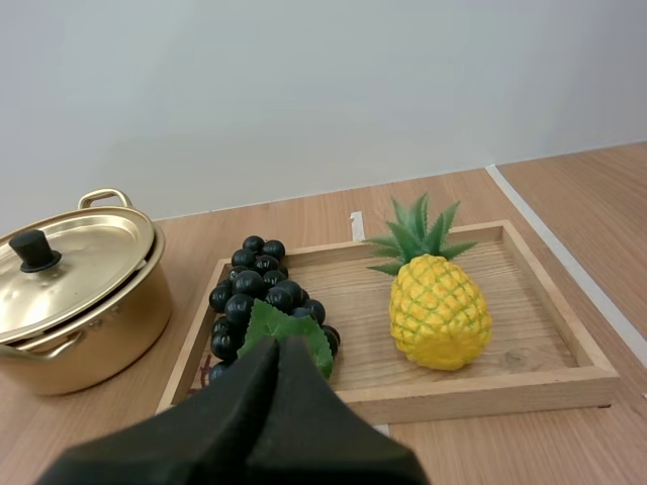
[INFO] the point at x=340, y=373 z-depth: 26 cm
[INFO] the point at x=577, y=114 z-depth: 44 cm
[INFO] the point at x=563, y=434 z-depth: 21 cm
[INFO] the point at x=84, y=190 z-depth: 50 cm
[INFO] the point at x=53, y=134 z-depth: 45 cm
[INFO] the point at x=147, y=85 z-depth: 42 cm
